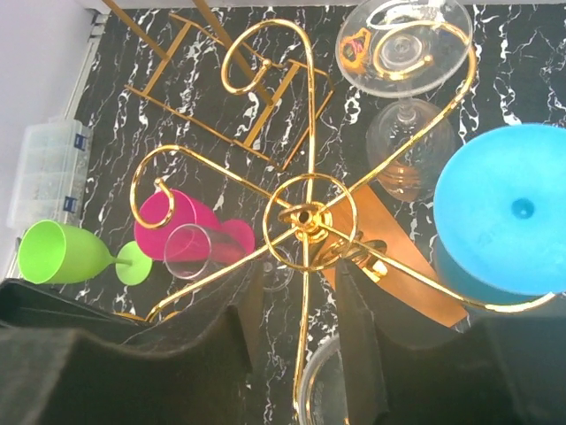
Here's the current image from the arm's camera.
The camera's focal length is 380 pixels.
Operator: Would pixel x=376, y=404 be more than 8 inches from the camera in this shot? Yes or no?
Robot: no
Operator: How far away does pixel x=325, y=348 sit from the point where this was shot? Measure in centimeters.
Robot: 50.9 centimeters
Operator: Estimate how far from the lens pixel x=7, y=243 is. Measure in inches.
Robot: 32.3 inches
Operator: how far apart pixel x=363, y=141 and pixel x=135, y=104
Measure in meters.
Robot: 0.443 meters
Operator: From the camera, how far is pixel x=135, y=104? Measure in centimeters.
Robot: 73.5 centimeters
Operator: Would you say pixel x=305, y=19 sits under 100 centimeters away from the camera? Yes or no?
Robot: yes
